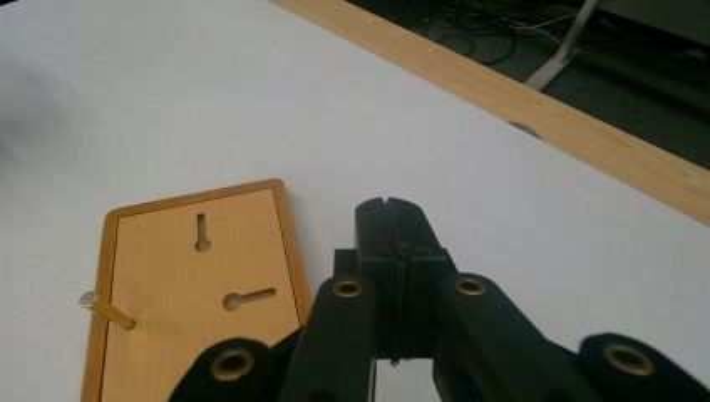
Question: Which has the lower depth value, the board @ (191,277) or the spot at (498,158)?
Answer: The board @ (191,277)

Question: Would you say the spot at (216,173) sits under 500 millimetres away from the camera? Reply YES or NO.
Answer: YES

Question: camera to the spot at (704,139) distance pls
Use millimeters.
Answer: 1254 millimetres

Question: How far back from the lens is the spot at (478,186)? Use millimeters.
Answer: 291 millimetres

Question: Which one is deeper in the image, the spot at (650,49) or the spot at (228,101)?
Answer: The spot at (650,49)

